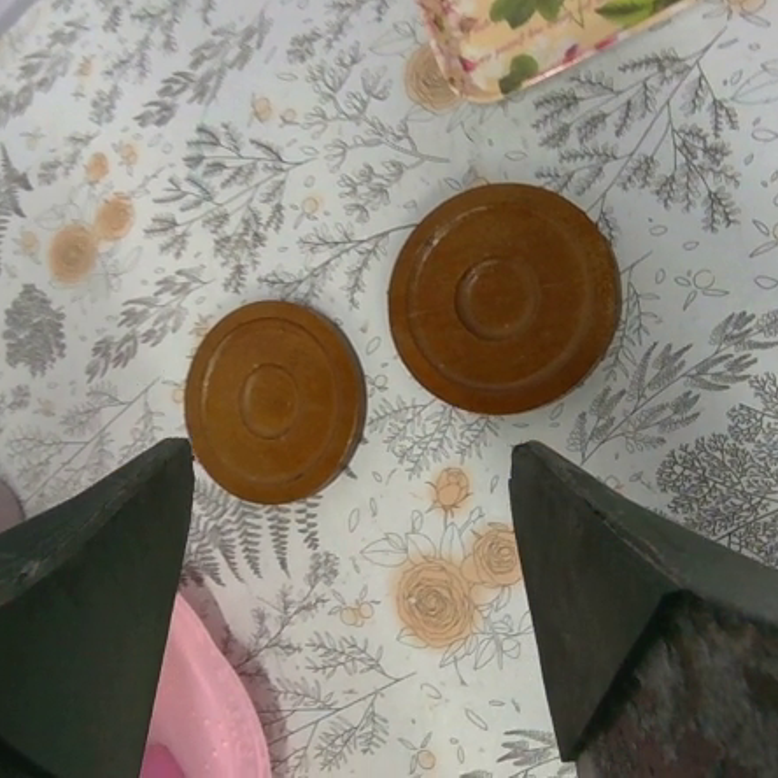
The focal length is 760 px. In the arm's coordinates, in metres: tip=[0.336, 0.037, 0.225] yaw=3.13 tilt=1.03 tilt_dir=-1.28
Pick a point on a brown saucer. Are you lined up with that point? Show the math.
Brown saucer: at (503, 288)
Going straight down, the gripper lands at: (570, 440)
Gap right in the image ≈ -0.027 m
Gap up in the image ≈ 0.071 m
Image right, in the arm's axes = (cos(yaw), sin(yaw)) = (cos(3.13), sin(3.13)) = (-1.000, 0.012)
Image up, in the arm's axes = (-sin(yaw), cos(yaw)) = (-0.012, -1.000)
Move = gap right × image right + gap up × image up = -0.027 × (-1.000, 0.012) + 0.071 × (-0.012, -1.000) = (0.026, -0.071) m
New position = tip + move = (0.336, 0.037) + (0.026, -0.071) = (0.362, -0.034) m
Distance to move = √(0.026² + (-0.071)²) = 0.076 m
Lined up (within 0.02 m)? 0.076 ≥ 0.02, so no
